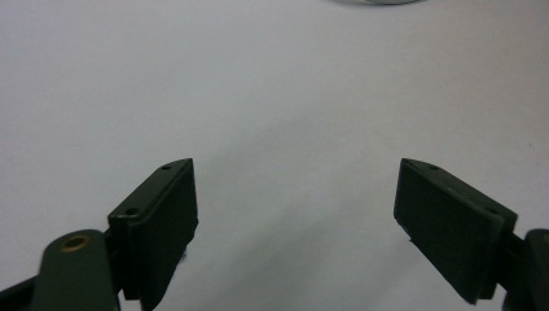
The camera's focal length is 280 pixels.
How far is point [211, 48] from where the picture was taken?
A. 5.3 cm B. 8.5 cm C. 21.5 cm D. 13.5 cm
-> C. 21.5 cm
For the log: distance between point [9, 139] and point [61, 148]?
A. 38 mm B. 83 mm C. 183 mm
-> A. 38 mm
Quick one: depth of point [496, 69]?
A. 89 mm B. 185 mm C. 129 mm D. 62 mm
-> B. 185 mm
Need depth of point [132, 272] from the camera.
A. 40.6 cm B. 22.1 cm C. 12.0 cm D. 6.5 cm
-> D. 6.5 cm
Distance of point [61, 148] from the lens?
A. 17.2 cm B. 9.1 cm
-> A. 17.2 cm
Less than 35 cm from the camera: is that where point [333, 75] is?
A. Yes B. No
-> A. Yes
